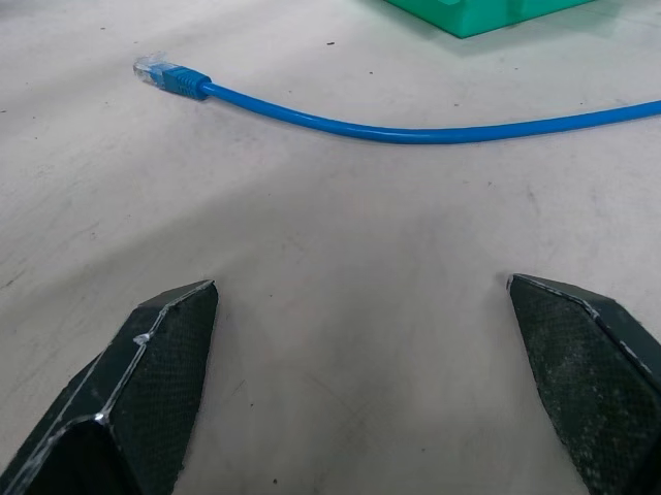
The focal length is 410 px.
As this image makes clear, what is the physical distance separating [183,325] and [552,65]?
0.618 ft

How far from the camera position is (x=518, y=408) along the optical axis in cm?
8.6

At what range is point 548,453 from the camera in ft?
0.26

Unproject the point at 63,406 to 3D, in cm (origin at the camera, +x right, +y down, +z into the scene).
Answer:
(-3.8, 2.3, 5.8)

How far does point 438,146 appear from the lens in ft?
0.46

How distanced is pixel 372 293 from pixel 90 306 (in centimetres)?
7.5

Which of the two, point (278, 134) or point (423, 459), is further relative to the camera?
point (278, 134)

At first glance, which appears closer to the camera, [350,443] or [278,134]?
[350,443]

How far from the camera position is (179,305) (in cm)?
7.8

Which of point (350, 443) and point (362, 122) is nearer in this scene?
point (350, 443)

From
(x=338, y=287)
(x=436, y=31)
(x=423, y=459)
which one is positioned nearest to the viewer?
(x=423, y=459)

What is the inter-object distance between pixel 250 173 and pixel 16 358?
3.28 inches

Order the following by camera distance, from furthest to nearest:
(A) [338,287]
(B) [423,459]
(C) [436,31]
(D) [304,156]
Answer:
(C) [436,31]
(D) [304,156]
(A) [338,287]
(B) [423,459]

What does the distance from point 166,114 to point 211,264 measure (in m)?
0.09

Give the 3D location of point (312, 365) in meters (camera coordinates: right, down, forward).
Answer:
(-0.003, 0.027, 0.094)

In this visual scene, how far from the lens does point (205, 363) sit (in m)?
0.09

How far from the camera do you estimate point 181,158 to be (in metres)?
0.15

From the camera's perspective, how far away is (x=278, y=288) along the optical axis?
108mm

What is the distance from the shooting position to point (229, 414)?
0.288ft

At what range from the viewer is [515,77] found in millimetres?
172

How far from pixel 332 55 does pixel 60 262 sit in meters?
0.15

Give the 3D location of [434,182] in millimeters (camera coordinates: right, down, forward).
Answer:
(35, -21, 130)
